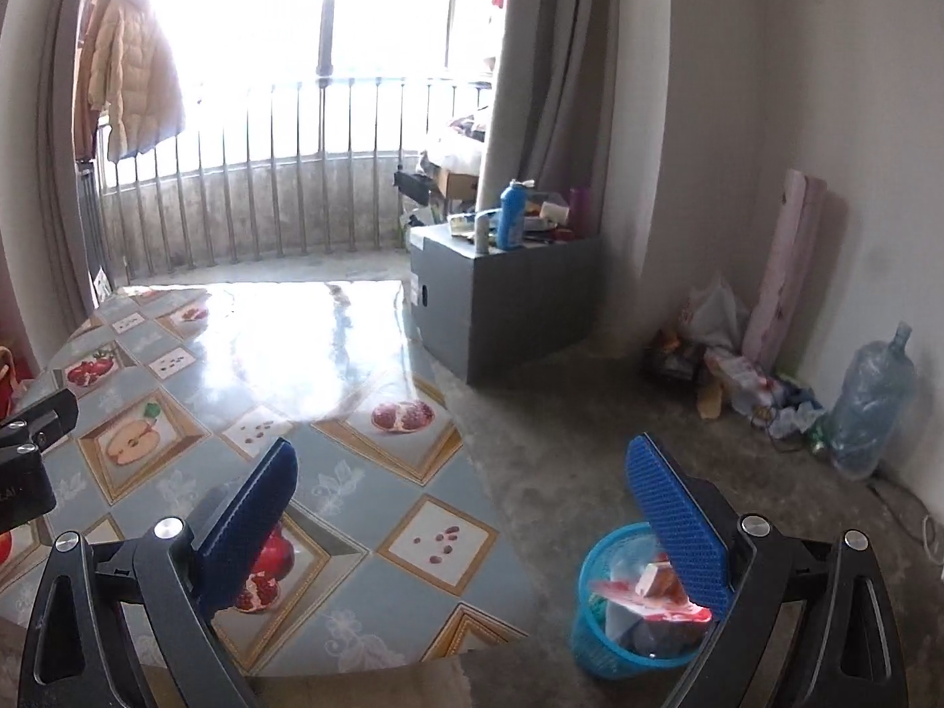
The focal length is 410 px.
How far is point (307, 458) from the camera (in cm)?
33.1
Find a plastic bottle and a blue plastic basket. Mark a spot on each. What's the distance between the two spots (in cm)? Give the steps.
Plastic bottle: pixel (513, 201), depth ≈ 107.0 cm
Blue plastic basket: pixel (599, 656), depth ≈ 42.1 cm
Difference in the image plane ≈ 80.8 cm
Depth difference = 107.0 - 42.1 = 64.9 cm
Distance = sqrt(difference in the image plane^2 + depth difference^2) = sqrt(80.8^2 + 64.9^2) = 103.6 cm
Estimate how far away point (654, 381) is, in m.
1.278
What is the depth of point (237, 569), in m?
0.066
